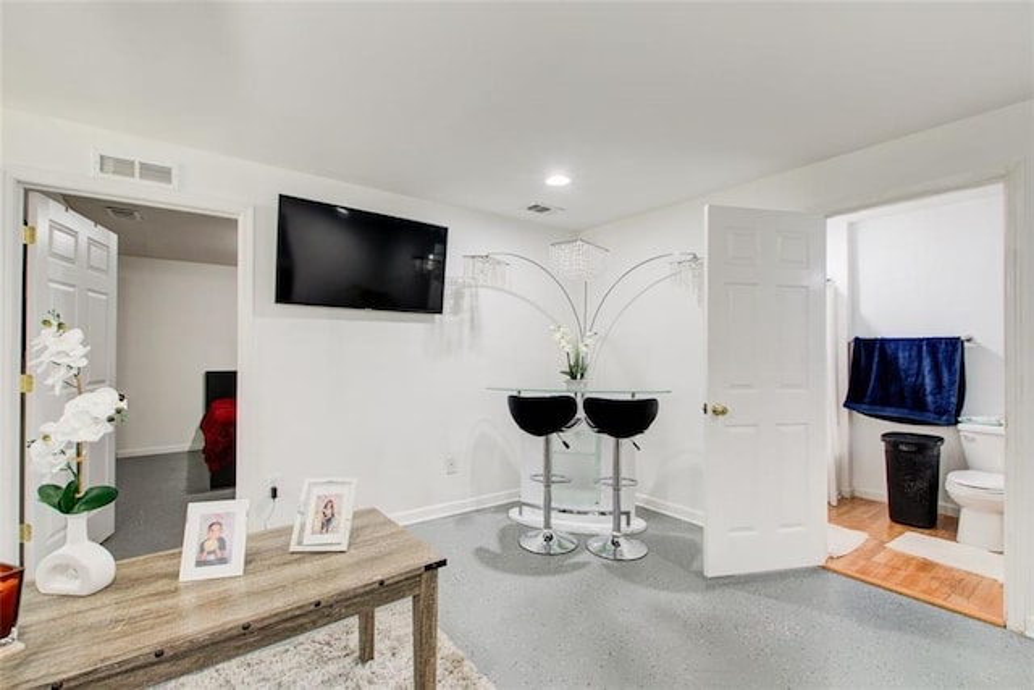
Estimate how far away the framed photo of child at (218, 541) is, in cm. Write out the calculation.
Edge pixels: (213, 500), (213, 579)
Actual size ≈ 23.6 cm
Size in pixels = 579 - 500 = 79 px
Focal length ≈ 480 px
Distance = focal length * actual size / size in pixels = 480 * 23.6 / 79 = 143.4 cm
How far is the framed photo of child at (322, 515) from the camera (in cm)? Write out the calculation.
Edge pixels: (322, 478), (322, 552)
Actual size ≈ 25.2 cm
Size in pixels = 552 - 478 = 74 px
Distance = focal length * actual size / size in pixels = 480 * 25.2 / 74 = 163.5 cm
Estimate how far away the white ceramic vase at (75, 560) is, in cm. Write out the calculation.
Edge pixels: (34, 570), (116, 570)
Actual size ≈ 21.9 cm
Size in pixels = 116 - 34 = 82 px
Distance = focal length * actual size / size in pixels = 480 * 21.9 / 82 = 128.2 cm
